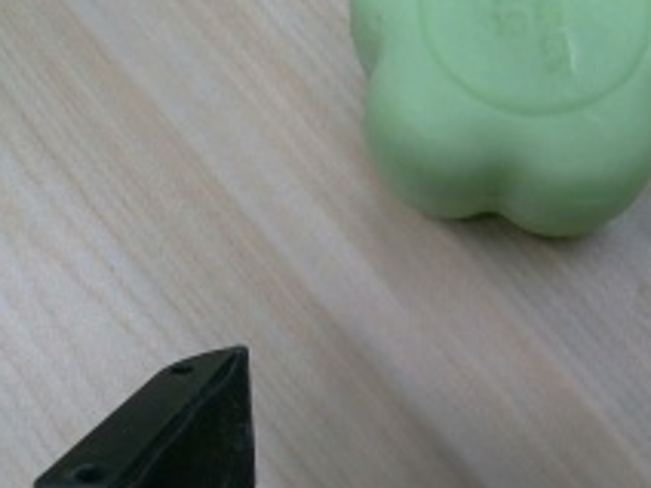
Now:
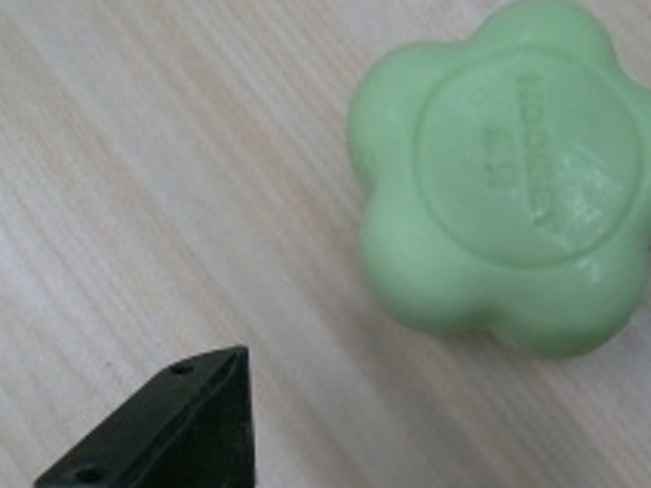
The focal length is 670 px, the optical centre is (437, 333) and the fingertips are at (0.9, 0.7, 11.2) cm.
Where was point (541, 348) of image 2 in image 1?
[559, 208]
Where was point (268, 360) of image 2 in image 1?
[278, 262]
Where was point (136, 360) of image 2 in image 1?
[155, 280]
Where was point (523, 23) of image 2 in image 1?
out of view
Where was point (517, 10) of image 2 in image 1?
out of view
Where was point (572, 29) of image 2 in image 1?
out of view
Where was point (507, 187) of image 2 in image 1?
[516, 36]
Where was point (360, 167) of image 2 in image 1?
[365, 33]
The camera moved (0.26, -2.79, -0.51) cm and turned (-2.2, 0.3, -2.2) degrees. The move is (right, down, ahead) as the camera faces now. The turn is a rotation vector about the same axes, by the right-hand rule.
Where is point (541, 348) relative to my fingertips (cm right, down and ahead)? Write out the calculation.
Same point in image 1: (559, 208)
Lens distortion: small
Corrected for the turn = (559, 208) rotated by (2.2, -0.3, 2.2) degrees = (562, 186)
Shift in y = 186 − 348 = -162 px
Pixels from centre = 186 − 333 = -147 px
Depth = (focal length × move down − pixels from centre × move ahead) / shift = (670 × (-2.79) − (-147) × (-0.51)) / (-162) = (-1869.3 − 74.97) / (-162) = -1944.27 / (-162) = 12.0 cm
Right of the camera = (x − centre x) × depth / focal length = (541 − 437) × 12.0 / 670 = 1.9 cm
Down from the camera = (y − centre y) × depth / focal length = (348 − 333) × 12.0 / 670 = 0.3 cm
Offset = (right, down, depth) − fingertips = (1.9, 0.3, 12.0) − (0.9, 0.7, 11.2) = (1.0, -0.4, 0.8) cm
Between the fingers? maybe
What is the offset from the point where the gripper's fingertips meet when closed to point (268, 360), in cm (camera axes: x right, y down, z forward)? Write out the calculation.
Same point in image 1: (278, 262)
Lens distortion: small
Corrected for the turn = (278, 262) rotated by (2.2, -0.3, 2.2) degrees = (277, 230)
Shift in y = 230 − 360 = -130 px
Pixels from centre = 230 − 333 = -103 px
Depth = (focal length × move down − pixels from centre × move ahead) / shift = (670 × (-2.79) − (-103) × (-0.51)) / (-130) = (-1869.3 − 52.53) / (-130) = -1921.83 / (-130) = 14.8 cm
Right of the camera = (x − centre x) × depth / focal length = (268 − 437) × 14.8 / 670 = -3.7 cm
Down from the camera = (y − centre y) × depth / focal length = (360 − 333) × 14.8 / 670 = 0.6 cm
Offset = (right, down, depth) − fingertips = (-3.7, 0.6, 14.8) − (0.9, 0.7, 11.2) = (-4.6, -0.1, 3.6) cm
Between the fingers? no
